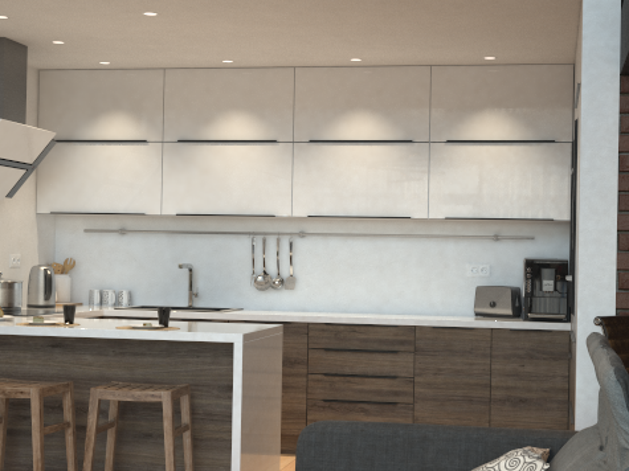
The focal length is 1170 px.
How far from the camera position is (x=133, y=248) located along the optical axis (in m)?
7.93

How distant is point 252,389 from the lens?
5472 millimetres

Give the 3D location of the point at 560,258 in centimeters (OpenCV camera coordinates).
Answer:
(147, 14, 700)

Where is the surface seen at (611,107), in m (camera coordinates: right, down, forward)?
(1.26, -0.54, 4.99)

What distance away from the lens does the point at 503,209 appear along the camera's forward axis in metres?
7.13

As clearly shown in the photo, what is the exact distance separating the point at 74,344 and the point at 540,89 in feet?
10.6

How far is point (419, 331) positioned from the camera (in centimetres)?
695

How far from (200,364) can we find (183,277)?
7.70 ft

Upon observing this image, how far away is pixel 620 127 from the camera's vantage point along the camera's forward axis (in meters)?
4.99

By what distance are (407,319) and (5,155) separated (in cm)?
251

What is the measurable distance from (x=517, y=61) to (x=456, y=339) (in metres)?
1.70

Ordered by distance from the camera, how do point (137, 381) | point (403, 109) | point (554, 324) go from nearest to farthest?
point (137, 381) < point (554, 324) < point (403, 109)

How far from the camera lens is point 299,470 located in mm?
3895

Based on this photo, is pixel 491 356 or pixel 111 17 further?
pixel 491 356

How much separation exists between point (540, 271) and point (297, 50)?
1.93m

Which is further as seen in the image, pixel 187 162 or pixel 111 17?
pixel 187 162

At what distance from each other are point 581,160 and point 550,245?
243 centimetres

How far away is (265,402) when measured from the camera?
5.73m

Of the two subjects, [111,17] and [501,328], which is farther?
[501,328]

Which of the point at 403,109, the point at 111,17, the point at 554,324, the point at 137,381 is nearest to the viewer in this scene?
the point at 137,381

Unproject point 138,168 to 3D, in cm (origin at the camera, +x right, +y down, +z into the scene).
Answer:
(-114, -43, 760)

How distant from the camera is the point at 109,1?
5.62 m

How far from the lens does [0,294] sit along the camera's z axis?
265 inches
